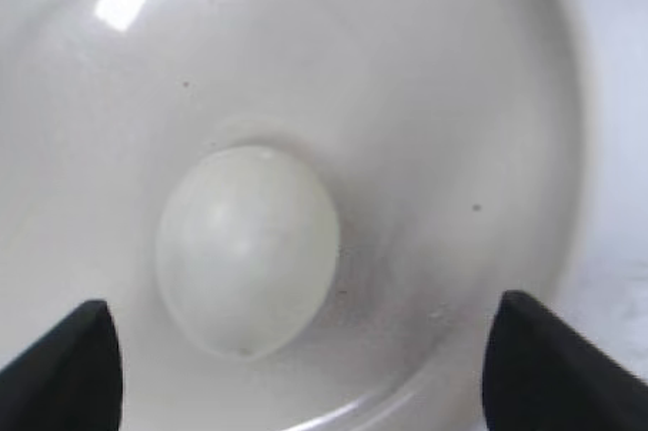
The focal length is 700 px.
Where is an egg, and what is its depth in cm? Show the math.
Position in the image: (249, 250)
Endpoints: (158, 226), (332, 276)
Apparent size = √((332 − 158)² + (276 − 226)²) = 181 px
Actual size ≈ 5.8 cm
Depth = focal length × actual size / apparent size = 700 × 5.8 / 181 = 22.4 cm
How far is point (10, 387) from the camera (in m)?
0.088
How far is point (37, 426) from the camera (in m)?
0.086
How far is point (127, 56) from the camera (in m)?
0.215
